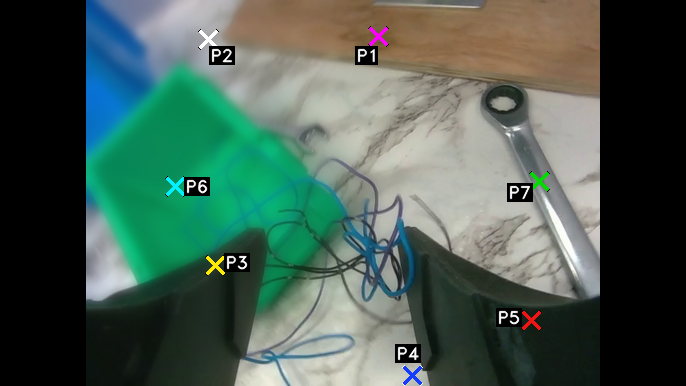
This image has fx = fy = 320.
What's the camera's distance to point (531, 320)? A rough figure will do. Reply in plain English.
Somewhere near 5 centimeters.
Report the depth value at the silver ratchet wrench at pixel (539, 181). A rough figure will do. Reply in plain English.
Somewhere near 21 centimeters.
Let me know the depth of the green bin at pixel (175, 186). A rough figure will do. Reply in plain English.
Approximately 31 centimeters.
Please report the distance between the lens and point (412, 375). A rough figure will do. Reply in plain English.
Looks like 20 centimeters.
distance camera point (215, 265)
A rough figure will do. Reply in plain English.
Point (215, 265) sits about 10 centimeters away.
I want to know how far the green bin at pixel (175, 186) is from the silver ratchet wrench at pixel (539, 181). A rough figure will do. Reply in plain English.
Estimated: 32 centimeters.
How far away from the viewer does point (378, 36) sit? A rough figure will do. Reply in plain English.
29 centimeters or so.
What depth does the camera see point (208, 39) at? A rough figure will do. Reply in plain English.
Close to 39 centimeters.
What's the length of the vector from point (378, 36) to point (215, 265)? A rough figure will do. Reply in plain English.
Somewhere around 26 centimeters.
